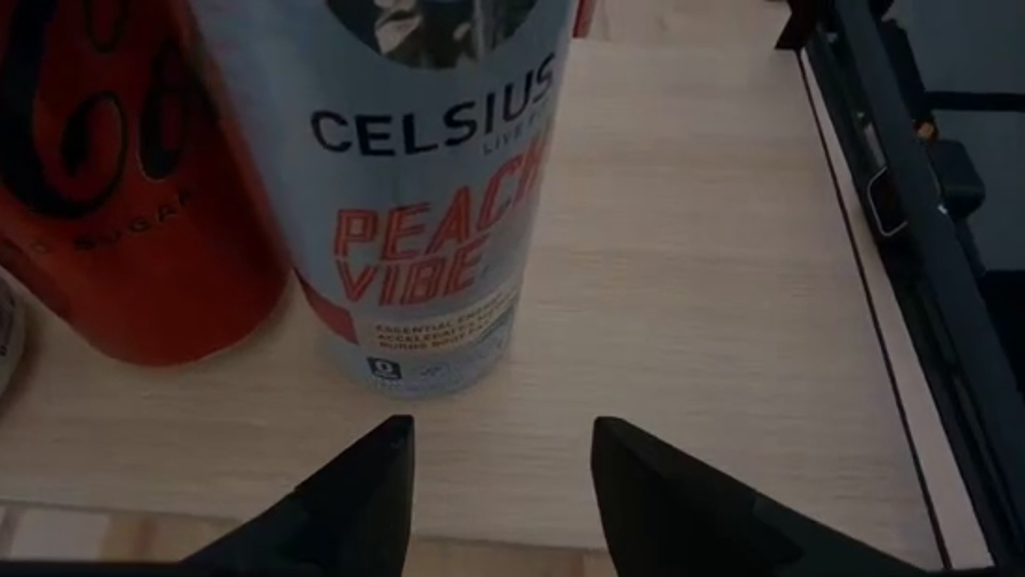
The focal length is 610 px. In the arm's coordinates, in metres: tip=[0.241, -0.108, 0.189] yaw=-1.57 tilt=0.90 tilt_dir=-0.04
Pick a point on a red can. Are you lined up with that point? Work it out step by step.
Red can: at (34, 109)
Spot straight below the gripper: (484, 524)
Error right in the picture ≈ -0.078 m
Error up in the picture ≈ 0.040 m
Picture right, in the arm's axes = (cos(yaw), sin(yaw)) = (cos(-1.57), sin(-1.57)) = (0.001, -1.000)
Picture up, in the arm's axes = (-sin(yaw), cos(yaw)) = (1.000, 0.001)
Move = error right * picture right + error up * picture up = -0.078 * (0.001, -1.000) + 0.040 * (1.000, 0.001) = (0.040, 0.078) m
New position = tip + move = (0.241, -0.108) + (0.040, 0.078) = (0.281, -0.030) m
Distance to move = sqrt(0.040^2 + 0.078^2) = 0.088 m
Lined up (within 0.02 m)? 0.088 >= 0.02, so no
